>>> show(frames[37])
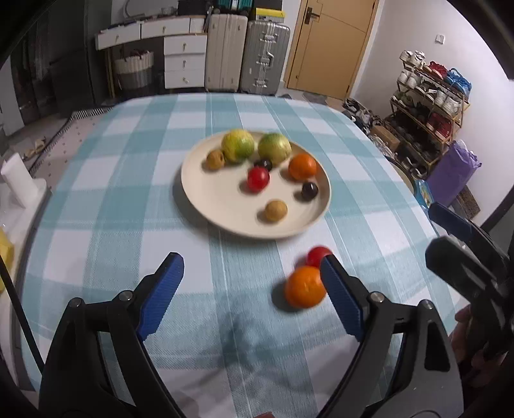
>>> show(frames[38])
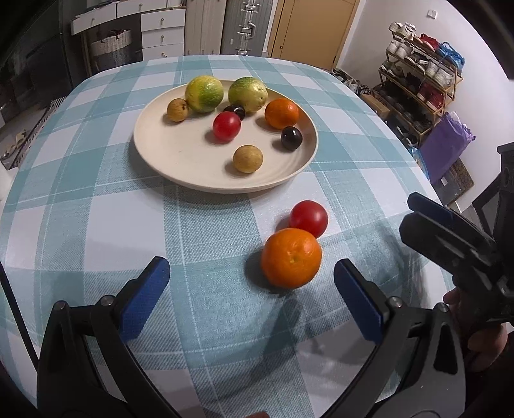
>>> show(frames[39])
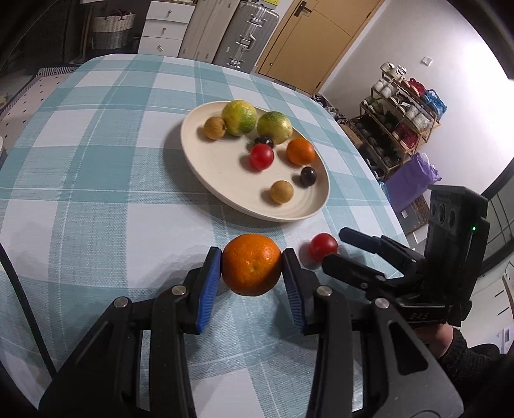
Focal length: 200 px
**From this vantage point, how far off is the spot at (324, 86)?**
2.155 m.

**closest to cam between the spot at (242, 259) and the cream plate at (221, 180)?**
The spot at (242, 259).

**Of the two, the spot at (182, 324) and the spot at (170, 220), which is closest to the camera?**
The spot at (182, 324).

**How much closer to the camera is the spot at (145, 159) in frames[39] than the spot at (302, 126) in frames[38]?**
0.041 m.

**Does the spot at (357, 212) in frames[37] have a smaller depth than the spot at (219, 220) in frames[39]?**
No.

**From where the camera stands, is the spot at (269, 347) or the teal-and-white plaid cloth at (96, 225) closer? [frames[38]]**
The spot at (269, 347).

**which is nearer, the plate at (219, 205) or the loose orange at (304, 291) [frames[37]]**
The loose orange.

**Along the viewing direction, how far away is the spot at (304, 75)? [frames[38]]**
0.392 m.

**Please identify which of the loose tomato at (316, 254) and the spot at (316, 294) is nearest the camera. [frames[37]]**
The spot at (316, 294).

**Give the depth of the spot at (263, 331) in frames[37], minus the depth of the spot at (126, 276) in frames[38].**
0.037 m.

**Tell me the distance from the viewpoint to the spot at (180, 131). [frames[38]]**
0.201 m.

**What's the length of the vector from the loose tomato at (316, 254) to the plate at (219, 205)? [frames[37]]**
0.125 m.

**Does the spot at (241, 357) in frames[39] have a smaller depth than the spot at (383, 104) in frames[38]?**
Yes.

